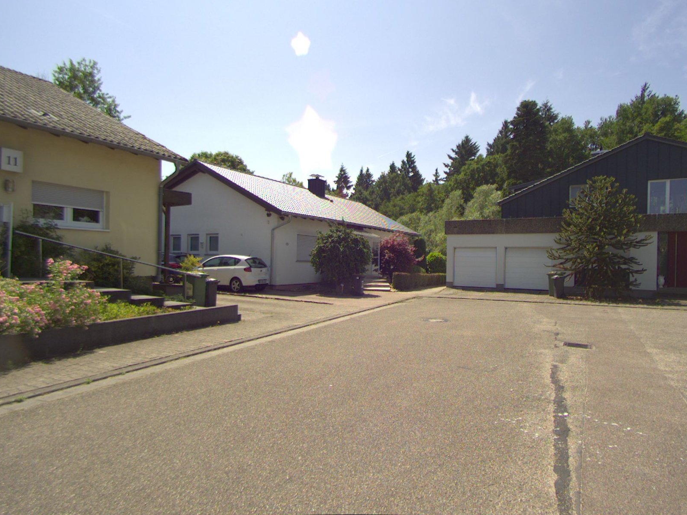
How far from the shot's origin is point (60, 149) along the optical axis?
9.99 metres

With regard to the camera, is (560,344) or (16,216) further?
(16,216)

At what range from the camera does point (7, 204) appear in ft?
28.2

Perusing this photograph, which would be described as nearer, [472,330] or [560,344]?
[560,344]

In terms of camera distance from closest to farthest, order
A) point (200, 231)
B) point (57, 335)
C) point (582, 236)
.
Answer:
point (57, 335)
point (582, 236)
point (200, 231)

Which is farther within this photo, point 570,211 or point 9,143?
point 570,211

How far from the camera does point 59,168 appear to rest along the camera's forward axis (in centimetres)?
996

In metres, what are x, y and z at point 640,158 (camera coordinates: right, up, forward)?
(14.28, 4.60, 19.94)

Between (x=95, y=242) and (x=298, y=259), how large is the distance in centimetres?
1185

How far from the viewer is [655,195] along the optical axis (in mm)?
19798

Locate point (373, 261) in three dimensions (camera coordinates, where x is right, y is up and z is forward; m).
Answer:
(1.92, -0.24, 26.50)

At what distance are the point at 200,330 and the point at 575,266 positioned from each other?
16.3 m

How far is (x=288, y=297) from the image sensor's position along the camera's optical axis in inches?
615

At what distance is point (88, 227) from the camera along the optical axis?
10541mm

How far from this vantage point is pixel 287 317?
35.3ft

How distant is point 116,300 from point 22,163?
400 centimetres

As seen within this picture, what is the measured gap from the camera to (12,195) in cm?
922

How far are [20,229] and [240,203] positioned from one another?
41.0 ft

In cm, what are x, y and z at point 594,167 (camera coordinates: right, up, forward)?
(1268, 440, 2106)

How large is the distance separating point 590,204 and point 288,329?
1544 cm

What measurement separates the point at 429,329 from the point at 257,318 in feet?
13.6

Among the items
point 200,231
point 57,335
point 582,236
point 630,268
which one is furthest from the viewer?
point 200,231

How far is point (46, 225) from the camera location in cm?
904
